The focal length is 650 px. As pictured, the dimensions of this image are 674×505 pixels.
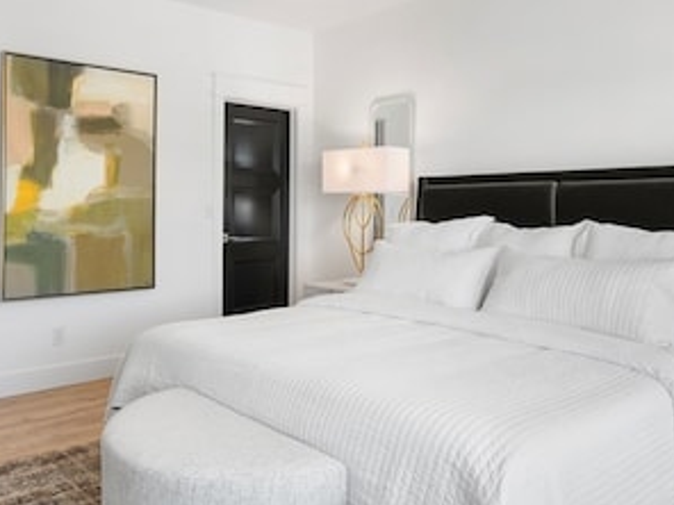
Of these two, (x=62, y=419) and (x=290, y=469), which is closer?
(x=290, y=469)

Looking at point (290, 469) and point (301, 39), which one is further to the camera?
point (301, 39)

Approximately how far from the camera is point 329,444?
1.82 metres

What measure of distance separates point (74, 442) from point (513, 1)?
360 centimetres

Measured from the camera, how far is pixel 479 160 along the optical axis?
429 cm

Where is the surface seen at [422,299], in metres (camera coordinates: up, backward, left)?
(-0.23, -3.24, -0.42)

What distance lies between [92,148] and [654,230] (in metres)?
3.33

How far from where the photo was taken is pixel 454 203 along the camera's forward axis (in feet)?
13.7

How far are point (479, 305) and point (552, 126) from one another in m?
1.40

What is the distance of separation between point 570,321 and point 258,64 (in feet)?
11.1

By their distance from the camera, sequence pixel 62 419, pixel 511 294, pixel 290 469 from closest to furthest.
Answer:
pixel 290 469, pixel 511 294, pixel 62 419

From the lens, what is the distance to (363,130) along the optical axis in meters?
5.06

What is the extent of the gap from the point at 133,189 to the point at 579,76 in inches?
115

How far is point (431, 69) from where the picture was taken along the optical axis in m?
4.54

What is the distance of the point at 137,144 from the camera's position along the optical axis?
172 inches

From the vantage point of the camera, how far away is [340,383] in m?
1.93

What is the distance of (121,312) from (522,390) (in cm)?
325

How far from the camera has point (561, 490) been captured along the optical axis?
157cm

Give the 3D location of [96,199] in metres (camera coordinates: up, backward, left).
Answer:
(0.36, -4.17, 1.59)

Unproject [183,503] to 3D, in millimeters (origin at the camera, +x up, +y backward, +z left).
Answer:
(-631, -1636, 391)

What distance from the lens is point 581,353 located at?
2.34m

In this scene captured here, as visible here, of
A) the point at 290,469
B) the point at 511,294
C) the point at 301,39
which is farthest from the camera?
the point at 301,39
